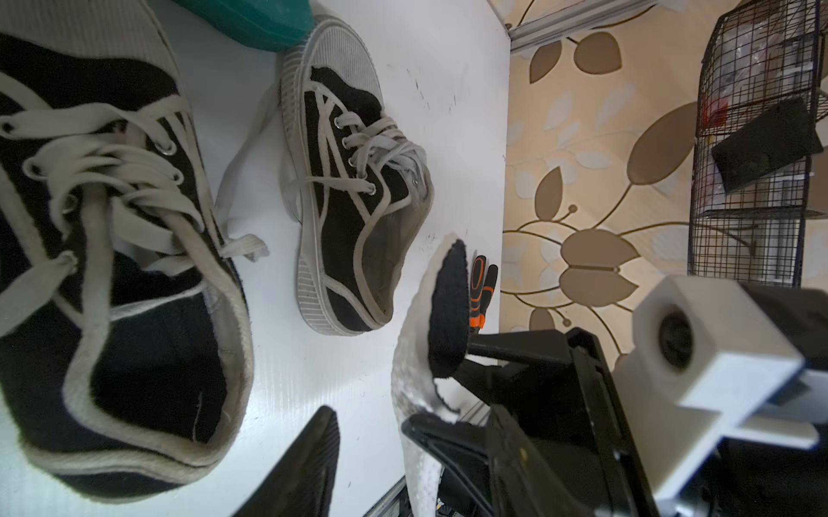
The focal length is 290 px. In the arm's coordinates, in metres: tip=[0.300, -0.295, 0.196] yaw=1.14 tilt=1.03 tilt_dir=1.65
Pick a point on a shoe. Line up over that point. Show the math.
Shoe: pixel (363, 187)
Going straight down, the gripper lands at: (251, 354)
Error right in the picture ≈ 0.071 m
Error up in the picture ≈ 0.093 m
Picture right, in the arm's axes = (cos(yaw), sin(yaw)) = (cos(1.14), sin(1.14)) = (0.418, 0.909)
Picture up, in the arm's axes = (-sin(yaw), cos(yaw)) = (-0.909, 0.418)
Move = error right × picture right + error up × picture up = 0.071 × (0.418, 0.909) + 0.093 × (-0.909, 0.418) = (-0.055, 0.103) m
Goal = tip + move = (0.300, -0.295) + (-0.055, 0.103) = (0.245, -0.192) m
Length of the move = √((-0.055)² + 0.103²) = 0.117 m
Lined up before moving (within 0.02 m)? 0.117 ≥ 0.02, so no
